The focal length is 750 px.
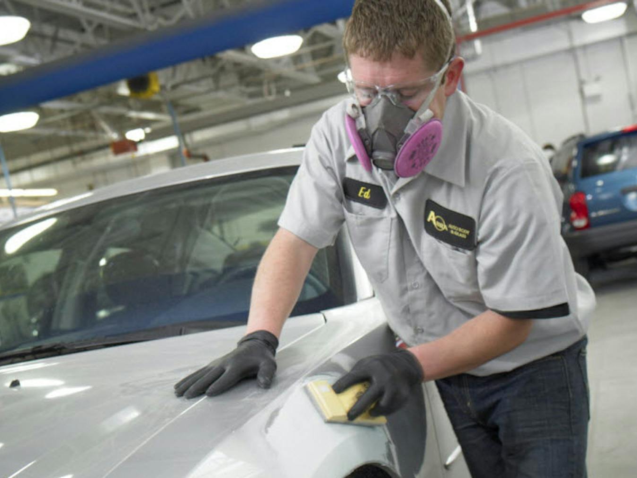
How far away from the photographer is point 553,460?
62.6 inches

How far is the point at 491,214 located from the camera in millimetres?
1494

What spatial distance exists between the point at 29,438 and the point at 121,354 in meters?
0.51

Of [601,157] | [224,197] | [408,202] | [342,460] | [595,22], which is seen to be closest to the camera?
[342,460]

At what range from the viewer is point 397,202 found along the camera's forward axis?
162 centimetres

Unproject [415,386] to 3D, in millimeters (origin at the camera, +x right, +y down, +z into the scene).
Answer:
(187, 284, 1456)

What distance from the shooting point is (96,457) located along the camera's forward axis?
1145 mm

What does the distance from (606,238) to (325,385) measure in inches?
208

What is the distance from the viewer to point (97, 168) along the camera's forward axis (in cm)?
1904

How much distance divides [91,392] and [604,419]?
2.81 metres

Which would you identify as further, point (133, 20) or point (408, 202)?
point (133, 20)

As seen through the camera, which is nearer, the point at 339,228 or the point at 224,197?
the point at 339,228

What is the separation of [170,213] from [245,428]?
117 cm

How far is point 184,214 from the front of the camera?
225 centimetres

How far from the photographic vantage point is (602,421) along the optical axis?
356cm

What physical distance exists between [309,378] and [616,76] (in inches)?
613

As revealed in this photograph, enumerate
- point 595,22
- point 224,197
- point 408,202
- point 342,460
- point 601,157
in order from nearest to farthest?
1. point 342,460
2. point 408,202
3. point 224,197
4. point 601,157
5. point 595,22

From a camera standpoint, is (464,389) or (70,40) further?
(70,40)

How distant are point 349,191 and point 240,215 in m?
0.61

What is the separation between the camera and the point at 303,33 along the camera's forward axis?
487 inches

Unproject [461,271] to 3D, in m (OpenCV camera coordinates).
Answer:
(0.30, 0.07, 1.57)

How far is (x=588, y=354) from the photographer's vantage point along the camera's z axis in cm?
477

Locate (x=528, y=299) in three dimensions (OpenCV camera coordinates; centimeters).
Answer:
(41, 12, 148)
